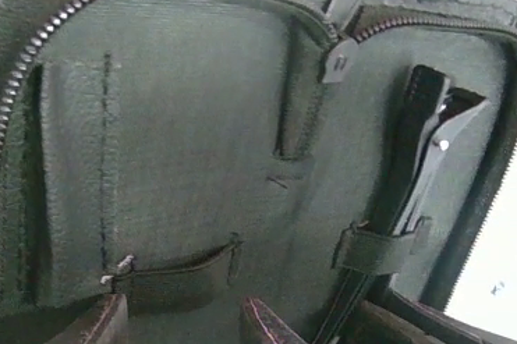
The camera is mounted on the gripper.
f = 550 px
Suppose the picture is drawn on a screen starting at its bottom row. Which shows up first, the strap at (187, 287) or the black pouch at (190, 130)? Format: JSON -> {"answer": "the strap"}
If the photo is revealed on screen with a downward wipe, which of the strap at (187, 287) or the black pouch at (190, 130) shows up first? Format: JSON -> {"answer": "the black pouch"}
